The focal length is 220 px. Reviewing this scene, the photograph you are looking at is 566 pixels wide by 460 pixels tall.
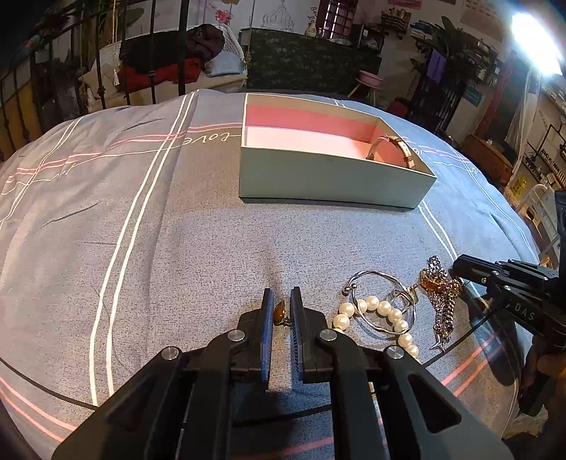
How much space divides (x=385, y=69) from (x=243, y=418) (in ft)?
11.792

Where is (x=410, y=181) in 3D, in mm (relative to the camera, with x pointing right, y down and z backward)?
(127, -56, -184)

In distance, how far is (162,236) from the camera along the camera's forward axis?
0.487 ft

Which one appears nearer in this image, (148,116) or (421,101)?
(148,116)

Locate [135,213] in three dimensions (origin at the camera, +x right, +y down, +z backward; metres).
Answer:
(-0.135, -0.023, -0.166)

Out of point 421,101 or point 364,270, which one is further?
point 421,101

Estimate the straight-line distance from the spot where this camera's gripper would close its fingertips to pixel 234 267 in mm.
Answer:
36

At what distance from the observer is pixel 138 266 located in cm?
13.2

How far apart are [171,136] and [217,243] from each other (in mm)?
222

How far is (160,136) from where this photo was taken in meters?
0.257

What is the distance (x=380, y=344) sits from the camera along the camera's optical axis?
115 millimetres

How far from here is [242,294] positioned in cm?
12.7

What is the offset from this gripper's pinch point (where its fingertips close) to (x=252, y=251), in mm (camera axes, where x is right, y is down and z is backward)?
(-21, -26, -18)

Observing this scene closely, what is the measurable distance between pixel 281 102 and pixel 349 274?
0.229m

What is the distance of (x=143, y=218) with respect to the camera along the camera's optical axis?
16.4 centimetres

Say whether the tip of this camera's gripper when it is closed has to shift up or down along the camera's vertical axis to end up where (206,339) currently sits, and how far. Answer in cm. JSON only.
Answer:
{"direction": "down", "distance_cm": 2.1}

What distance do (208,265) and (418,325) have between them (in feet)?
0.508

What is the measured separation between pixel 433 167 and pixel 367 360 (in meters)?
0.378

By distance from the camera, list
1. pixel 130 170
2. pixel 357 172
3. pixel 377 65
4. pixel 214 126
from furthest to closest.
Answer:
pixel 377 65
pixel 214 126
pixel 130 170
pixel 357 172

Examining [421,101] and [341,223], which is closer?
[341,223]

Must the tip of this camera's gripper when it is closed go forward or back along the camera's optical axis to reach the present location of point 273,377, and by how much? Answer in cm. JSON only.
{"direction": "back", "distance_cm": 3.4}

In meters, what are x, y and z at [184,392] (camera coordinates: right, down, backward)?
(-0.034, 0.053, -0.056)

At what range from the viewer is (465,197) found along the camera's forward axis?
276 millimetres

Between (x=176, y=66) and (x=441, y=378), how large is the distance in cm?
165.1

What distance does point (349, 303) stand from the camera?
12.7 cm

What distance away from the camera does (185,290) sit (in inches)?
4.87

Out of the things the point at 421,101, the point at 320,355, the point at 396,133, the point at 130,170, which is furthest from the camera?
the point at 421,101
